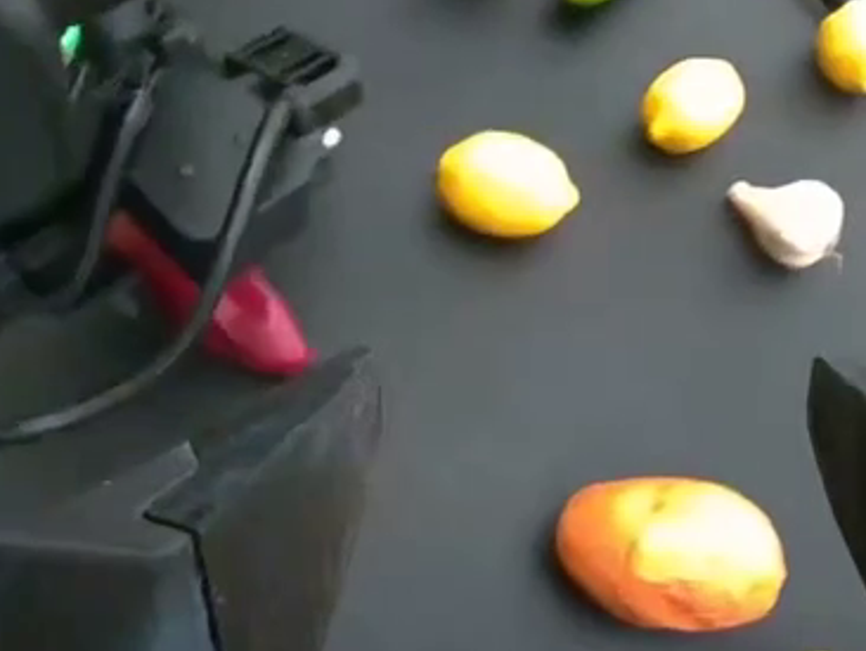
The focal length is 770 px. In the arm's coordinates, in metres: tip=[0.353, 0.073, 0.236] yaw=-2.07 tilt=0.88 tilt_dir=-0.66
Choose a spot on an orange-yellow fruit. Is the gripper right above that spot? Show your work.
Orange-yellow fruit: at (668, 548)
Where the gripper would land: (450, 575)
Gap right in the image ≈ 0.078 m
Gap up in the image ≈ 0.006 m
Image right, in the arm's axes = (cos(yaw), sin(yaw)) = (cos(-2.07), sin(-2.07)) = (-0.479, -0.878)
Image up, in the arm's axes = (-sin(yaw), cos(yaw)) = (0.878, -0.479)
Move = gap right × image right + gap up × image up = 0.078 × (-0.479, -0.878) + 0.006 × (0.878, -0.479) = (-0.032, -0.071) m
New position = tip + move = (0.353, 0.073) + (-0.032, -0.071) = (0.321, 0.002) m
Length of the move = √((-0.032)² + (-0.071)²) = 0.078 m
Lined up (within 0.02 m)? 0.078 ≥ 0.02, so no
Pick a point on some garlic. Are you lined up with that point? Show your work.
Garlic: at (796, 211)
Where the gripper would land: (450, 575)
Gap right in the image ≈ 0.179 m
Gap up in the image ≈ 0.188 m
Image right, in the arm's axes = (cos(yaw), sin(yaw)) = (cos(-2.07), sin(-2.07)) = (-0.479, -0.878)
Image up, in the arm's axes = (-sin(yaw), cos(yaw)) = (0.878, -0.479)
Move = gap right × image right + gap up × image up = 0.179 × (-0.479, -0.878) + 0.188 × (0.878, -0.479) = (0.079, -0.247) m
New position = tip + move = (0.353, 0.073) + (0.079, -0.247) = (0.432, -0.174) m
Length of the move = √(0.079² + (-0.247)²) = 0.259 m
Lined up (within 0.02 m)? 0.259 ≥ 0.02, so no
